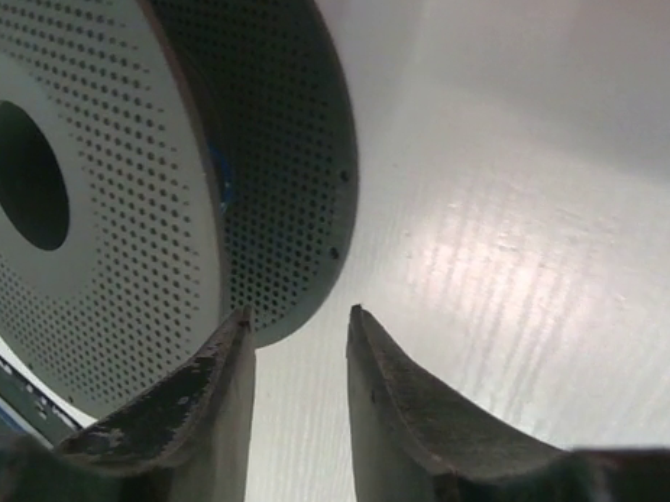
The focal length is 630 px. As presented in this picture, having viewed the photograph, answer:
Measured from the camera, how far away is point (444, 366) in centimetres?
21.9

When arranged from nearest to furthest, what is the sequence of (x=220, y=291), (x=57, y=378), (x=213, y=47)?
(x=220, y=291) → (x=213, y=47) → (x=57, y=378)

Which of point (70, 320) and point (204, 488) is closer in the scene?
point (204, 488)

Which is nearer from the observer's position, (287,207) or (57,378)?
(287,207)

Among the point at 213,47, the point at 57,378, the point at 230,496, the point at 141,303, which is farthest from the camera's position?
the point at 57,378

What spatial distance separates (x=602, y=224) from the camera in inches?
6.72

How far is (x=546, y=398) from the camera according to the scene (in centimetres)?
20.0

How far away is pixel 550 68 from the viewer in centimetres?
16.4

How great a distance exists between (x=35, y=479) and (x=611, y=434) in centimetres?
19.1

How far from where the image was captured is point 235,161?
23.8cm

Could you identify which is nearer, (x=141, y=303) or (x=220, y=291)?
(x=220, y=291)

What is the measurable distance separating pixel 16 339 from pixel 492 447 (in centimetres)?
25.3

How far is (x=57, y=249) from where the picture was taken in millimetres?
218

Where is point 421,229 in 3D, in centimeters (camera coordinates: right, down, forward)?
(2.8, -0.7, 20.5)

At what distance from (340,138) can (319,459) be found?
15.0 cm

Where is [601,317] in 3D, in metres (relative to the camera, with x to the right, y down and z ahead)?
(0.075, 0.019, 0.180)

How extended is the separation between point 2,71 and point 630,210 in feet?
0.635

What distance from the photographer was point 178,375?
100 millimetres

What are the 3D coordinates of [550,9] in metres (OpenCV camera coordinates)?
(0.054, -0.061, 0.158)

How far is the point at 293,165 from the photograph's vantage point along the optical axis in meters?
0.223

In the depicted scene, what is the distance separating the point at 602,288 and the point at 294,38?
122 mm

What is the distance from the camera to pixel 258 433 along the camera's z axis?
0.301 m

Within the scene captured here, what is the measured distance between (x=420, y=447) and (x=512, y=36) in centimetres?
12.9
